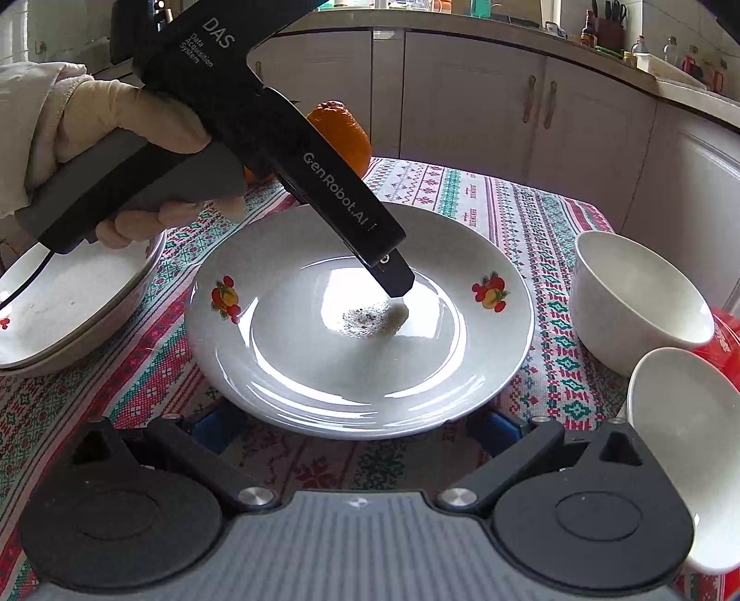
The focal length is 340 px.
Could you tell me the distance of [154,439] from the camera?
7.7 centimetres

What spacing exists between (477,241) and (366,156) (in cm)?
17.5

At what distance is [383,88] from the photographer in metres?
0.808

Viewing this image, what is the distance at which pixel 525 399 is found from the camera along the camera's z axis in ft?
0.528

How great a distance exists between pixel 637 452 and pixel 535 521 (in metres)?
0.043

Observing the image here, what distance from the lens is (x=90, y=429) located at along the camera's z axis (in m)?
0.069

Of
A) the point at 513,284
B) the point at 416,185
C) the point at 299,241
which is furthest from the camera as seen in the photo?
the point at 416,185

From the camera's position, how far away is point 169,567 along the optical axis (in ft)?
0.116

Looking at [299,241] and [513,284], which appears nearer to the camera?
[513,284]

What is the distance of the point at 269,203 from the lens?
32.4 centimetres

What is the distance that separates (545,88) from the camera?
0.679 m

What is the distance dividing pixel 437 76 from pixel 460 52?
0.098m

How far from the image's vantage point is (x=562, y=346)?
7.39 inches

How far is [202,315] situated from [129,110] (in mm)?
106

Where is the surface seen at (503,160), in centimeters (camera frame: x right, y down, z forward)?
(42.1, -45.8, 86.4)

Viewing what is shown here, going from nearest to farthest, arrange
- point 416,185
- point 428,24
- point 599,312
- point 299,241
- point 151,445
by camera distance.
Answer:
point 151,445, point 599,312, point 299,241, point 416,185, point 428,24

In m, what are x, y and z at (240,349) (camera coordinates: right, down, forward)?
(-0.057, 0.016, 0.160)

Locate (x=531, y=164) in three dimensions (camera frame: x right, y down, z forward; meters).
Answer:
(0.504, -0.447, 0.845)

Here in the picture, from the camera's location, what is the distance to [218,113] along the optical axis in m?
0.114

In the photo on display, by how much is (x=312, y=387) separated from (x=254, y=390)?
2.6 cm

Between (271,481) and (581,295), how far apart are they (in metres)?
0.188

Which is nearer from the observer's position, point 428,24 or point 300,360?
point 300,360
